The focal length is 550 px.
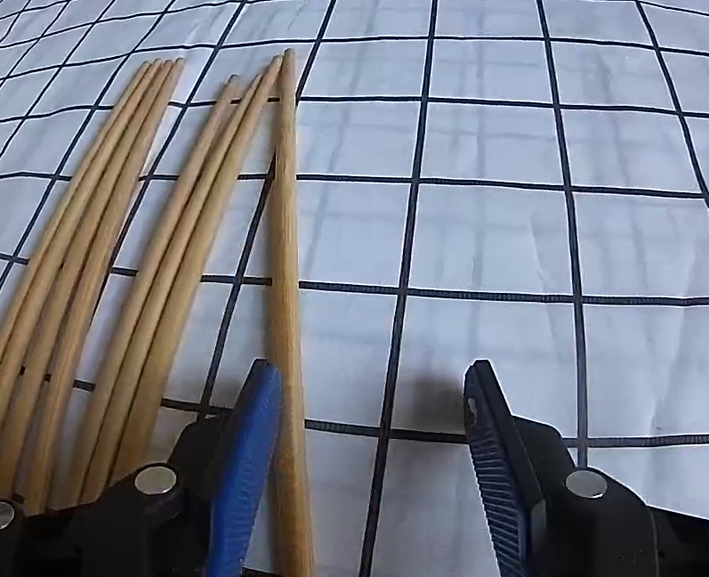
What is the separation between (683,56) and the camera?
180 mm

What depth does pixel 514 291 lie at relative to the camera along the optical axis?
0.466ft

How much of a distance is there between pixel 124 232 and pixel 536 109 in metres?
0.147

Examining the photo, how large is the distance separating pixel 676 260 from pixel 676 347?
0.028 m

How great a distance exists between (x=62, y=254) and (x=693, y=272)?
0.655 ft

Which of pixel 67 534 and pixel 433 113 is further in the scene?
pixel 433 113

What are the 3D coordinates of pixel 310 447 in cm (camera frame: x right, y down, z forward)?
(-1.1, 3.9, 12.9)

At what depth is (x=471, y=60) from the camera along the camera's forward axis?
194 millimetres

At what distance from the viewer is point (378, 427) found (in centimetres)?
12.9

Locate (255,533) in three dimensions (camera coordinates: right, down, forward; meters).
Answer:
(-0.023, 0.058, 0.118)

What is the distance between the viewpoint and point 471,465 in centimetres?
12.1

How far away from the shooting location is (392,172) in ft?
0.556

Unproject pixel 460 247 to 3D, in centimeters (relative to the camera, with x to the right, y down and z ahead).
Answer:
(3.0, -1.1, 15.2)

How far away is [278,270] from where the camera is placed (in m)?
0.154

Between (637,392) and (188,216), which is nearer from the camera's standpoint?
(637,392)

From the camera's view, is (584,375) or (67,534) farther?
(584,375)

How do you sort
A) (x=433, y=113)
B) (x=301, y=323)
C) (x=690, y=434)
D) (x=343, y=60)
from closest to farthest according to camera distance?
(x=690, y=434) < (x=301, y=323) < (x=433, y=113) < (x=343, y=60)

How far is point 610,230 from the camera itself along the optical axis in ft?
0.481

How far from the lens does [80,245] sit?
0.549 feet

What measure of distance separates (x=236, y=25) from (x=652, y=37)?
18.8 cm

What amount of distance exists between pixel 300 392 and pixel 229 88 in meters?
0.125

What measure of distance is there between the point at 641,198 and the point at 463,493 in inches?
4.06

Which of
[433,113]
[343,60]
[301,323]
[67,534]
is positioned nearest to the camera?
[67,534]
